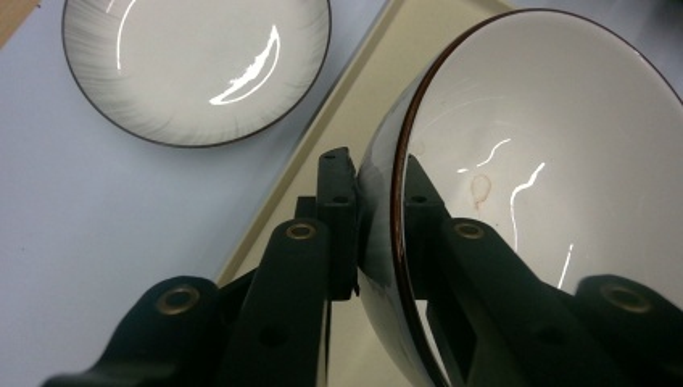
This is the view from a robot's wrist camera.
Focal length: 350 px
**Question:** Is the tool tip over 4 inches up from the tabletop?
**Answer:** yes

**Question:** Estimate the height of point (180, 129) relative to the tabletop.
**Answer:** ~0.6 inches

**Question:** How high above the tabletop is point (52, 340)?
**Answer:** ~0.0 inches

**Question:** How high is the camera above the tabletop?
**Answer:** ~10.0 inches

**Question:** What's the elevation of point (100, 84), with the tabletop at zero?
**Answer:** ~0.9 inches

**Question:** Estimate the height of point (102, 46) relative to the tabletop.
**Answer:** ~0.6 inches

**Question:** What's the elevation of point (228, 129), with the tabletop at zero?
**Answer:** ~0.6 inches

